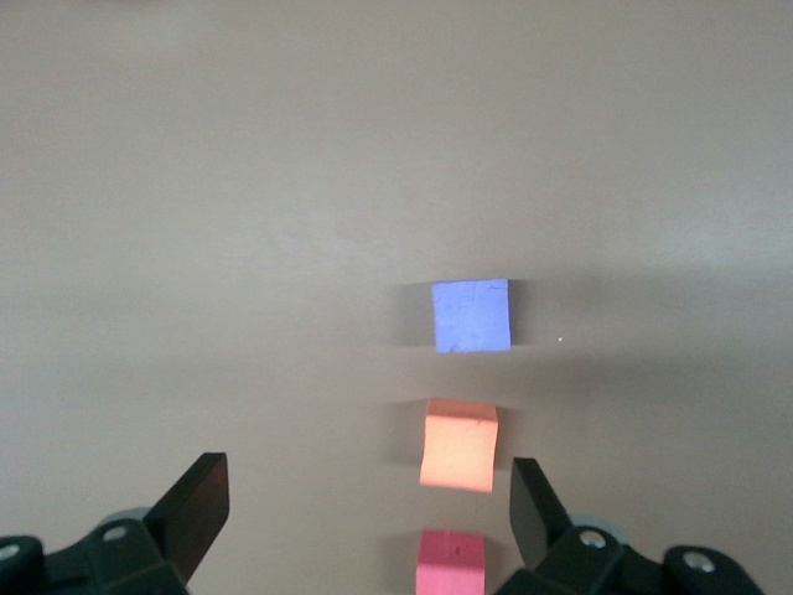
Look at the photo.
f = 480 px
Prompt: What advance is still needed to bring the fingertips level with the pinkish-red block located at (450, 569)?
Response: 0.238 m

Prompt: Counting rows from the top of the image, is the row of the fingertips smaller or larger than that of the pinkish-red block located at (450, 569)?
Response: Smaller

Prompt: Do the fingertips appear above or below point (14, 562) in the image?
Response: Above

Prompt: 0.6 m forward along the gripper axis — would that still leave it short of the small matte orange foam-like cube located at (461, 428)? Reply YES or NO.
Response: NO

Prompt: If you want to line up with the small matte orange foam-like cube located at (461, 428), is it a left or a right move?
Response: Right

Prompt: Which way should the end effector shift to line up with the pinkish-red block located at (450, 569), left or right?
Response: Right

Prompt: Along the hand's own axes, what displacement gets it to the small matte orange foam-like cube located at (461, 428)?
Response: 0.062 m right, 0.066 m down and 0.240 m forward

